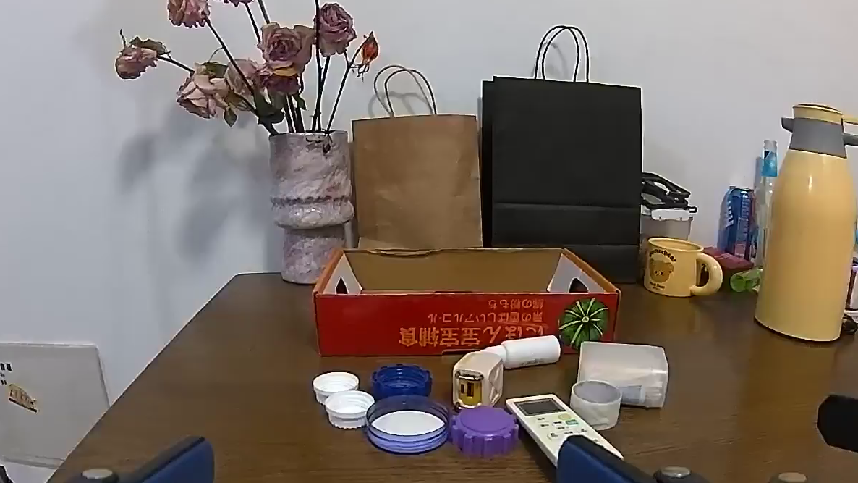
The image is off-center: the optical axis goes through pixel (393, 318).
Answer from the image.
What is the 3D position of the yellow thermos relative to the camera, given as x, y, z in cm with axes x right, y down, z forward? [55.0, -9.9, 54.1]
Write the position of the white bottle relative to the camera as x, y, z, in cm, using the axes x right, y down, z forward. [14.8, 4.3, 53.8]
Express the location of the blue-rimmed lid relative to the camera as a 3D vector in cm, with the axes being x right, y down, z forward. [1.7, 9.4, 43.1]
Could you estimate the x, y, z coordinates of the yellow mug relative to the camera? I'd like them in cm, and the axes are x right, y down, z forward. [45.1, -6.4, 75.7]
